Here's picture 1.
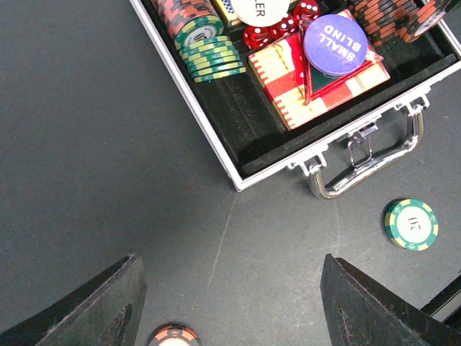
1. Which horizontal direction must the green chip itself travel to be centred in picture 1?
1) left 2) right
1) left
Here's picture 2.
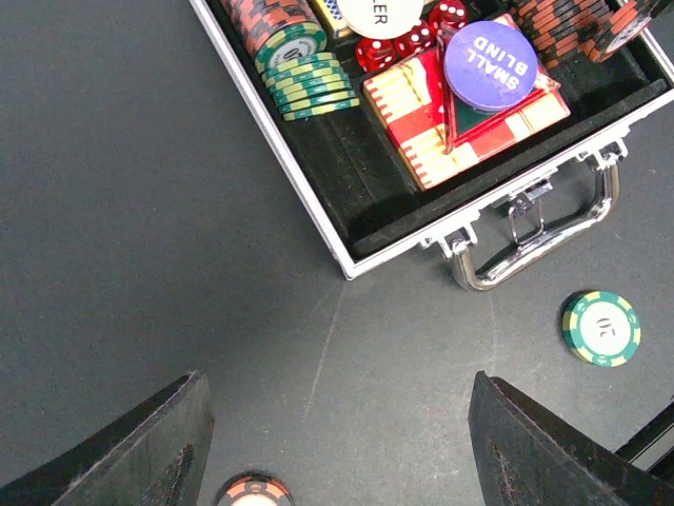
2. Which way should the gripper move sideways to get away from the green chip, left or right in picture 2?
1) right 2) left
2) left
